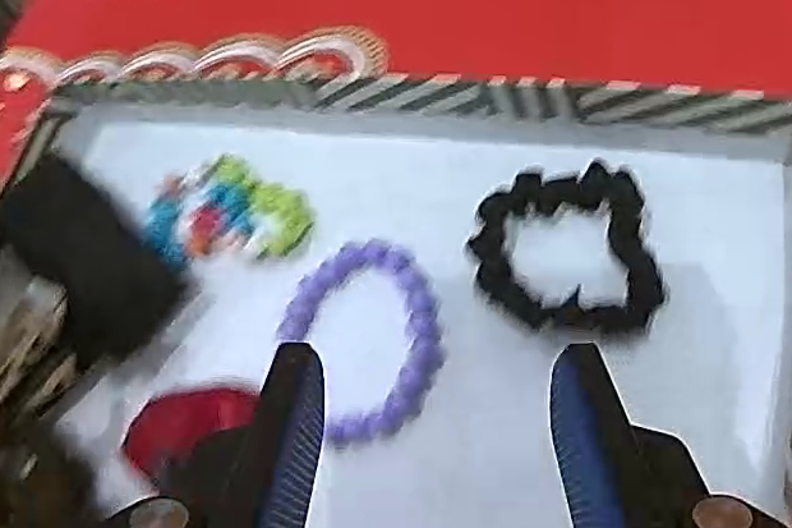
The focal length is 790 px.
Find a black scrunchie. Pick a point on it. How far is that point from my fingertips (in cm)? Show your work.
Where the fingertips would meet: at (431, 385), depth ≈ 12.9 cm
Black scrunchie: at (597, 187), depth ≈ 25.9 cm
Forward = object depth - fingertip depth = 25.9 - 12.9 = 13.0 cm
Right of the fingertips ≈ 5.6 cm
Down from the fingertips ≈ -3.0 cm
Straight-line distance = √(forward² + right² + down²) = √(13.0² + 5.6² + (-3.0)²) = 14.5 cm
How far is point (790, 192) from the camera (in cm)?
24.6
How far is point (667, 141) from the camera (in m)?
0.262
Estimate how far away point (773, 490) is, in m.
0.199
